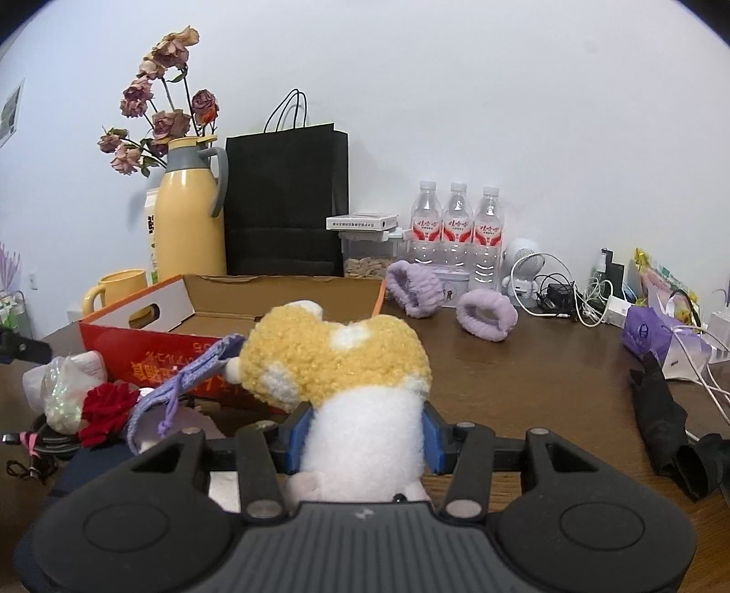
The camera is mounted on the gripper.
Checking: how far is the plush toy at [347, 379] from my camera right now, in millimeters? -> About 134 millimeters
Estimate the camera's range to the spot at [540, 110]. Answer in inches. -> About 21 inches
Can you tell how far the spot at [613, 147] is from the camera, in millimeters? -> About 516 millimeters
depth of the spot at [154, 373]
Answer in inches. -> About 11 inches
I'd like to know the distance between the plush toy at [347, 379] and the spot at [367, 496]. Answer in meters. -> About 0.05 meters
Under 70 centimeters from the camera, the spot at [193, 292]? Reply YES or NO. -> YES
